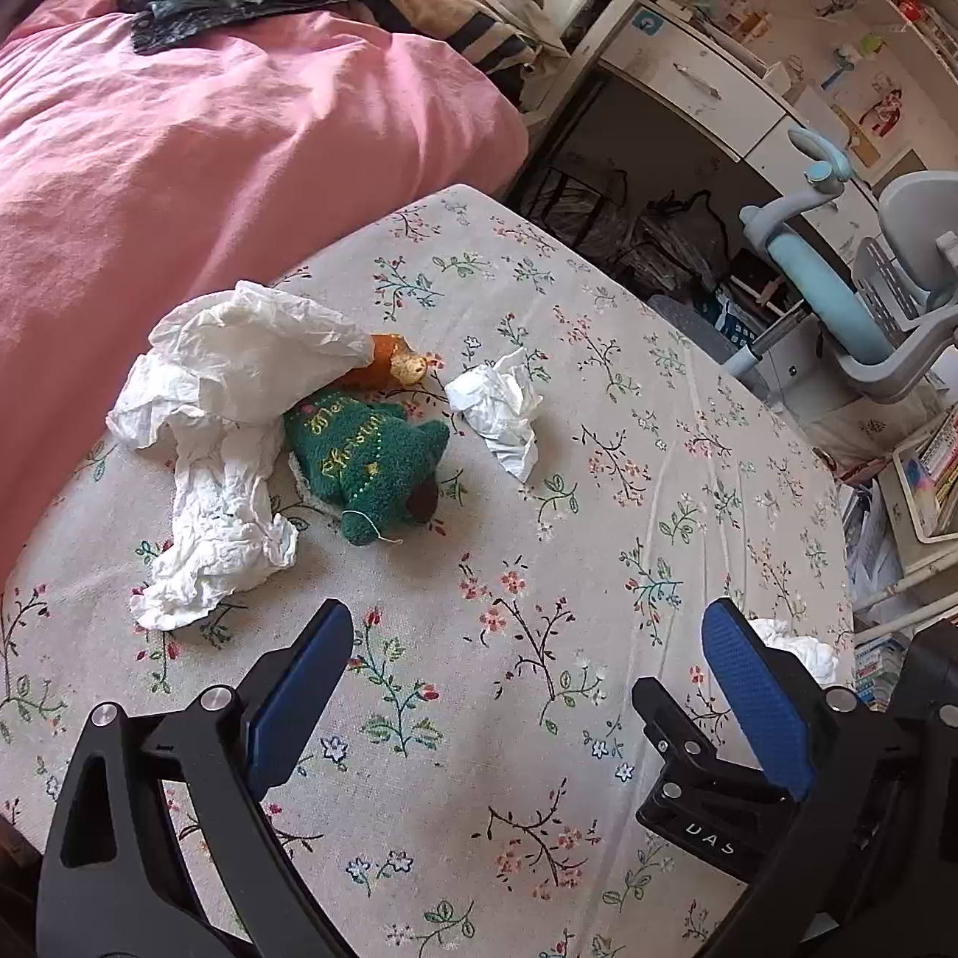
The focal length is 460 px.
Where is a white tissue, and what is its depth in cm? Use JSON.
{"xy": [497, 397], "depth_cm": 20.1}
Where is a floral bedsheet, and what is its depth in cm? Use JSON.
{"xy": [468, 786], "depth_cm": 13.1}
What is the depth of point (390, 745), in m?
0.127
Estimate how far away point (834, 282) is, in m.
0.551
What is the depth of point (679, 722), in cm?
15.7
